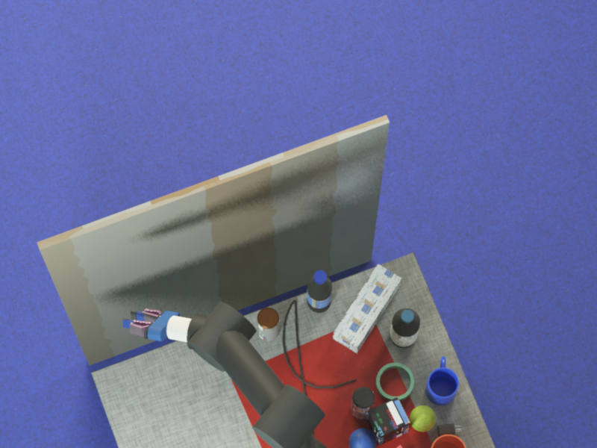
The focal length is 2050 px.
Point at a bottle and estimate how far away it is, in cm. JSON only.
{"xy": [319, 292], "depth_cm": 490.1}
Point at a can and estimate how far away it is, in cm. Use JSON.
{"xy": [268, 324], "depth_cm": 490.7}
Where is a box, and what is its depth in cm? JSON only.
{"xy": [388, 421], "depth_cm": 485.3}
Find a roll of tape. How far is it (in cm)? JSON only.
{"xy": [400, 367], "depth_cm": 499.8}
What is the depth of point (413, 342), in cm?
500.3
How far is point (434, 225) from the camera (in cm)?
600.5
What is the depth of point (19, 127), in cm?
609.1
